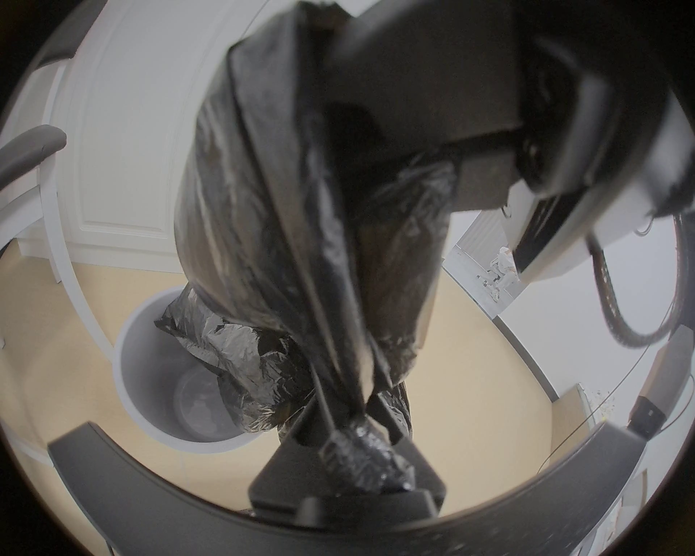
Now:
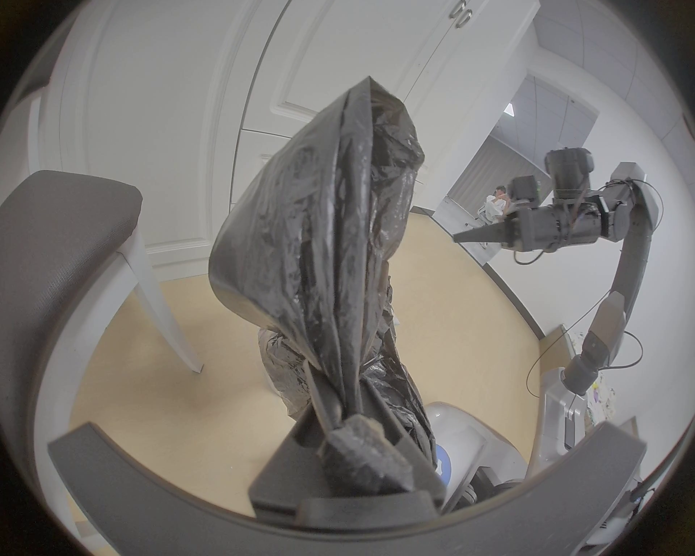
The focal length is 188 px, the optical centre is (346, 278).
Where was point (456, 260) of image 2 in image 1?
[465, 311]
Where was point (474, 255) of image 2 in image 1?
[485, 307]
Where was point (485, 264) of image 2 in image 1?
[496, 317]
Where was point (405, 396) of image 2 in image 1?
on the gripper
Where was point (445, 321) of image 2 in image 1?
[440, 379]
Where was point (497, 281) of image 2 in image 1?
[508, 336]
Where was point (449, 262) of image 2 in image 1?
[454, 312]
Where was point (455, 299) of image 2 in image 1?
[457, 353]
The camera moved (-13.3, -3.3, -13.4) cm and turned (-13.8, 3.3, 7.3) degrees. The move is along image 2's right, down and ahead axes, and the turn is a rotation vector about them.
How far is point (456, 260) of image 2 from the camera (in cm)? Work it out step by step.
In image 1: (465, 311)
Lens distortion: too large to triangulate
Depth by eye: about 163.8 cm
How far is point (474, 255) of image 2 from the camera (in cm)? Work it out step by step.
In image 1: (485, 307)
Lens distortion: too large to triangulate
Depth by eye: about 211.4 cm
